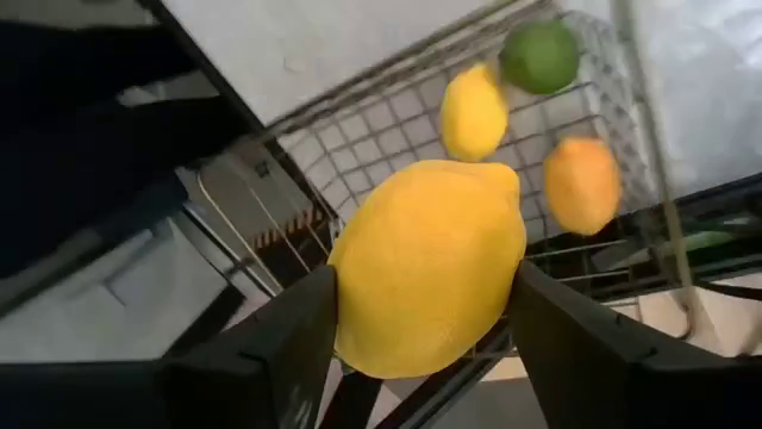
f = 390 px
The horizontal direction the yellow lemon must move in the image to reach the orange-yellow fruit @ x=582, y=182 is right.
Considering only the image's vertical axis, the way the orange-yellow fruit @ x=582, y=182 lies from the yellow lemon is up.
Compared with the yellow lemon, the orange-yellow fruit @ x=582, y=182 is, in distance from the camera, farther.
